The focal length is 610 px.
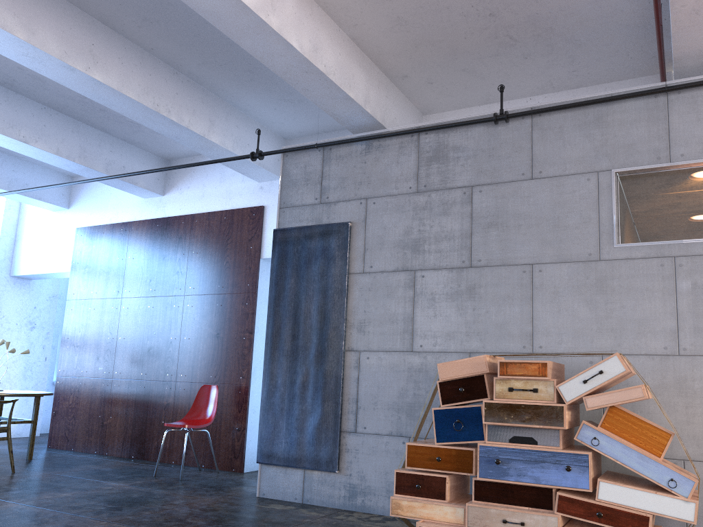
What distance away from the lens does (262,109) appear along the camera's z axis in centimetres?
666

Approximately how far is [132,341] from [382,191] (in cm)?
447

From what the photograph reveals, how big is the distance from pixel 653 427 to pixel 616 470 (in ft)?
2.67

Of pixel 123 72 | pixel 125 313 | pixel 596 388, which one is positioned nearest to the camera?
pixel 596 388

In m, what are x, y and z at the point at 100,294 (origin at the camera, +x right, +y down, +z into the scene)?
(-3.86, 0.25, 8.49)

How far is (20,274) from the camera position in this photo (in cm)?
944

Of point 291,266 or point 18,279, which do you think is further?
point 18,279

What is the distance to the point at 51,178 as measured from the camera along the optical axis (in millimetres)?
8959

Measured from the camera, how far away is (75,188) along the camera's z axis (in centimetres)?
920

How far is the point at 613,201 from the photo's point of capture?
180 inches

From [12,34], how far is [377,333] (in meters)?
3.60

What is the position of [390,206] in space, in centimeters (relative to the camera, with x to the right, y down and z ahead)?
(12, -63, 544)

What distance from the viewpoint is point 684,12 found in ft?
12.7

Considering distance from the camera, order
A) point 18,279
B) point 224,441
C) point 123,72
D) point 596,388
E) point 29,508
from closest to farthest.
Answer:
point 596,388, point 29,508, point 123,72, point 224,441, point 18,279

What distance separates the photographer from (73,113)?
697 cm

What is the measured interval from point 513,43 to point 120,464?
20.6 ft

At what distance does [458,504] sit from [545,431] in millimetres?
765

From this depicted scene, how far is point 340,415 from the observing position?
528 cm

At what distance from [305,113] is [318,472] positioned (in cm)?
380

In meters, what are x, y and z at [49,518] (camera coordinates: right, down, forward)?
(-2.37, 1.75, 4.40)

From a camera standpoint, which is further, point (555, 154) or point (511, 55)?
point (511, 55)

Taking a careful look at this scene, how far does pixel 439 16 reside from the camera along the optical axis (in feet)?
15.9

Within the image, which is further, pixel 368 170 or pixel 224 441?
pixel 224 441
